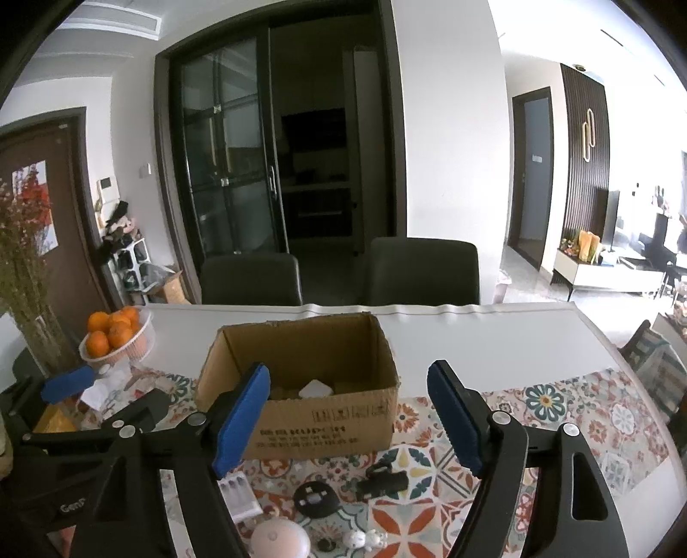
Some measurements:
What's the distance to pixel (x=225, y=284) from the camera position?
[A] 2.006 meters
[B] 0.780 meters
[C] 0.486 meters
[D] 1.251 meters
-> B
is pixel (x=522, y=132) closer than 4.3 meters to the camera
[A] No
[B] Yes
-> B
